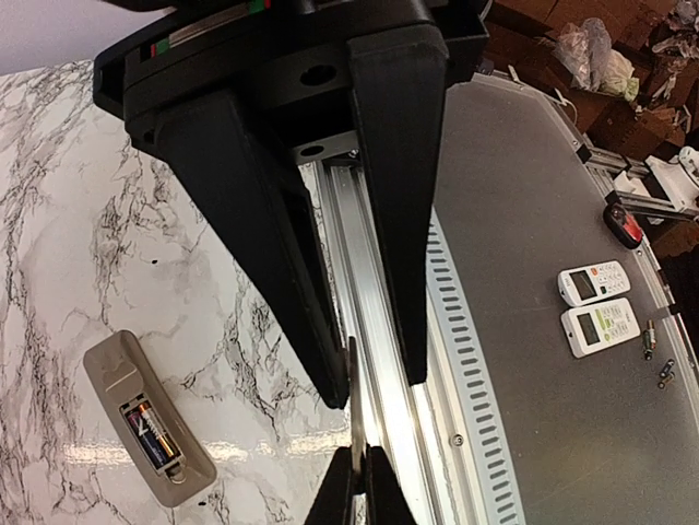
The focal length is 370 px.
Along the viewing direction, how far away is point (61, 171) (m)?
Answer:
Roughly 0.305m.
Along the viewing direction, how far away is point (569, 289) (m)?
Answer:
Roughly 0.372m.
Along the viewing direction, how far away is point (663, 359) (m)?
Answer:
Roughly 0.393m.
